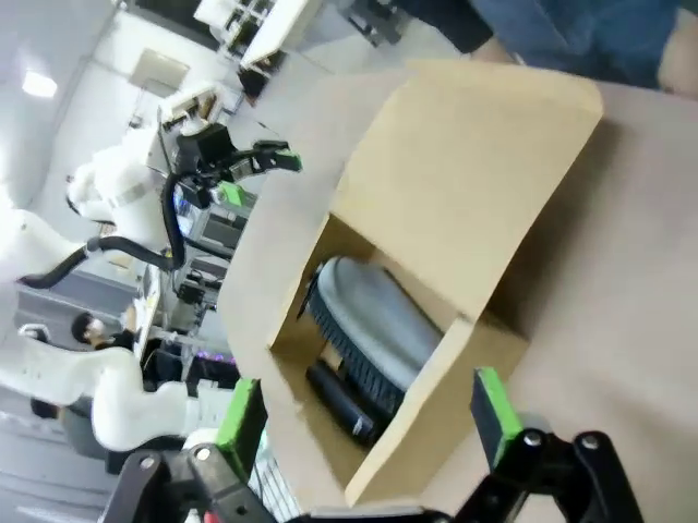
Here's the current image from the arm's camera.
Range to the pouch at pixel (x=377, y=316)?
approx. 0.357 meters
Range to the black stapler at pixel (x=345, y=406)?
approx. 0.392 meters
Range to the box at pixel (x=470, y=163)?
approx. 0.294 meters
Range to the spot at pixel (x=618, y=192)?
approx. 0.261 meters
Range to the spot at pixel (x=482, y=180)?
approx. 0.280 meters
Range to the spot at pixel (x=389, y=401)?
approx. 0.294 meters
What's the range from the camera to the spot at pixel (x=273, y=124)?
approx. 3.562 meters
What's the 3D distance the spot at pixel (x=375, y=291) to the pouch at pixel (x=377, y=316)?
approx. 0.041 meters
